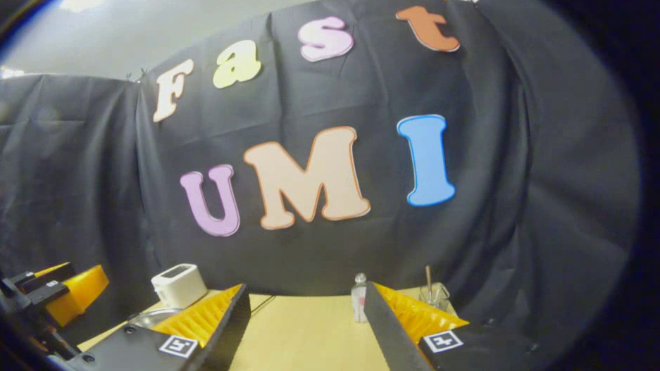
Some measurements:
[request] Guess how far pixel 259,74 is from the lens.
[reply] About 717 millimetres.
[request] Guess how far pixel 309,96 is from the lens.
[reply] About 693 millimetres.
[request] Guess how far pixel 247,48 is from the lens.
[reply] About 708 millimetres.
